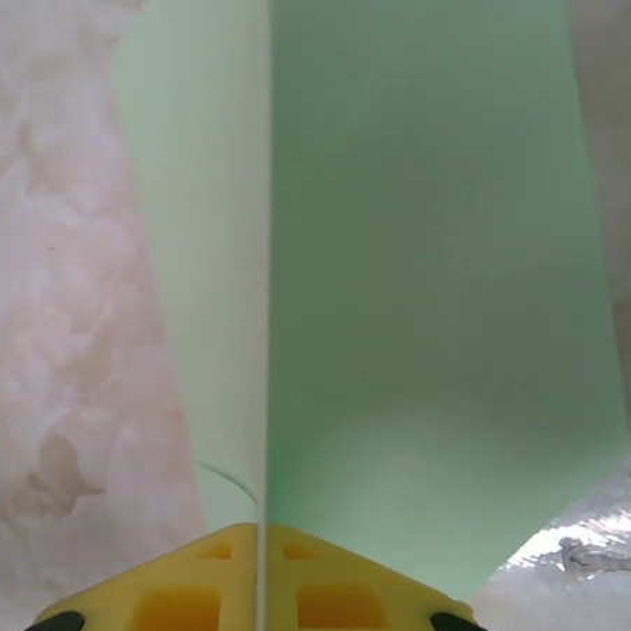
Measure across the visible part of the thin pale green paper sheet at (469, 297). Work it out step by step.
True size: about 6.2 cm
Opposite edges: (272, 295), (608, 299)
Size in the image = sqrt((608 - 272)^2 + (299 - 295)^2) = 336 px
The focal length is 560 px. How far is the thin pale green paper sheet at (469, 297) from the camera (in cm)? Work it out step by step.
Depth = focal length * true size / size in the image = 560 * 6.2 / 336 = 10.3 cm
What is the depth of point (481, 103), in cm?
9.0
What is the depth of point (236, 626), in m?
0.061
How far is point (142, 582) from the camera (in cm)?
7.1
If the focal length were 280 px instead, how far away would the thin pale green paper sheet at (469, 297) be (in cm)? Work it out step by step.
Depth = focal length * true size / size in the image = 280 * 6.2 / 336 = 5.2 cm
